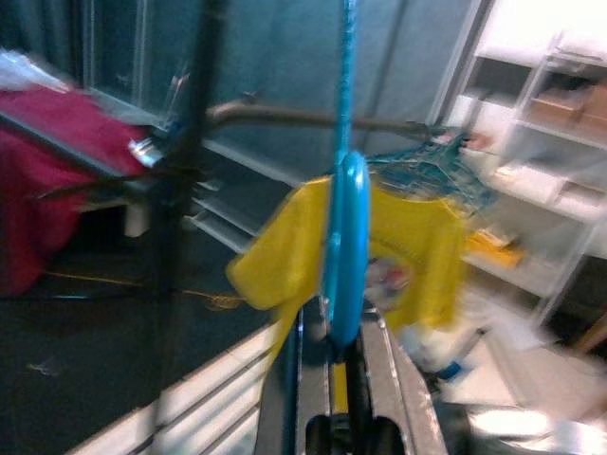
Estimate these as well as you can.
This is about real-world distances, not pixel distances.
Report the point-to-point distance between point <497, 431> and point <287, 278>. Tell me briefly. About 42.9 cm.
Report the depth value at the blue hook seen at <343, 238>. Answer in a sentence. I'd say 8.3 cm.
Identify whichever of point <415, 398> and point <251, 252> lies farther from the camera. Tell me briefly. Point <251, 252>, I'd say.
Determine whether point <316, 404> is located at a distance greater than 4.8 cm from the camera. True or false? True
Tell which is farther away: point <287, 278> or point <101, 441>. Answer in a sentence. It's point <101, 441>.
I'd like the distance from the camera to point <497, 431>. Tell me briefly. Approximately 31.4 cm.
